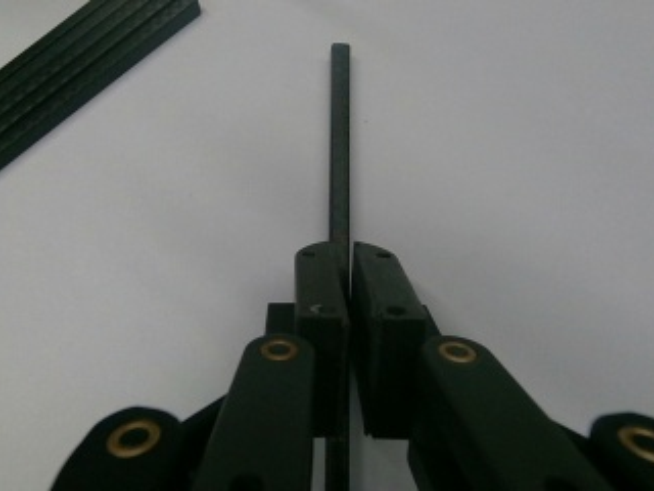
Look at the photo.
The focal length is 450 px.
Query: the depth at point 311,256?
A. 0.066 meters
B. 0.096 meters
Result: B
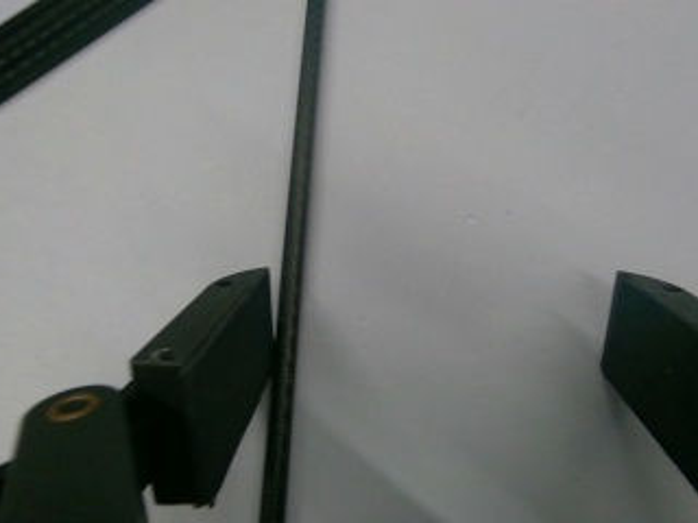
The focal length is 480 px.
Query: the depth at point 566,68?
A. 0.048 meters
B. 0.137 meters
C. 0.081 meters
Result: B
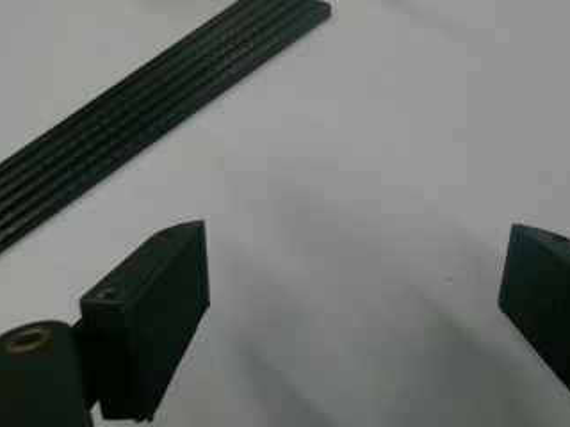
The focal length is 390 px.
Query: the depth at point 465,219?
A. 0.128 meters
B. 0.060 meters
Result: A
